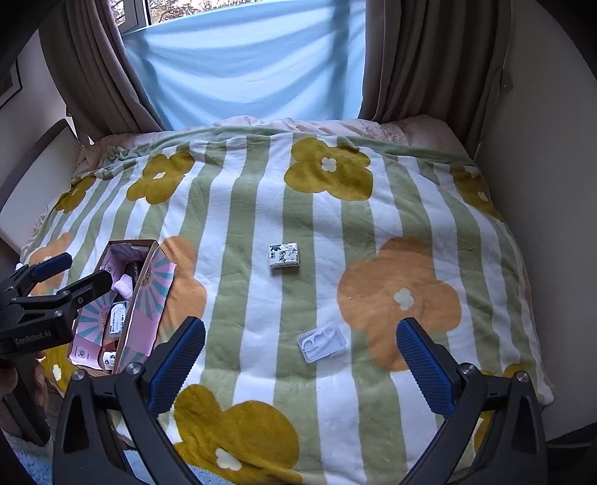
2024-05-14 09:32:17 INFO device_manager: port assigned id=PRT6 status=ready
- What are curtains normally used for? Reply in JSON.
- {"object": "curtains", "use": "covering a window to block light and give privacy"}
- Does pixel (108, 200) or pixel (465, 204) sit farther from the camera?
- pixel (108, 200)
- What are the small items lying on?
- A bed with a patterned cover
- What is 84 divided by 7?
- 12
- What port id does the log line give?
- The port id in the log line is PRT6.
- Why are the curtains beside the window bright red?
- They aren't red; they're grey-brown.
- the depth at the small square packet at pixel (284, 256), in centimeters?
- approx. 47.2 cm
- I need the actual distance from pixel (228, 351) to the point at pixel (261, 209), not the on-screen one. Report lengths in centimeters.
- approx. 33.0 cm
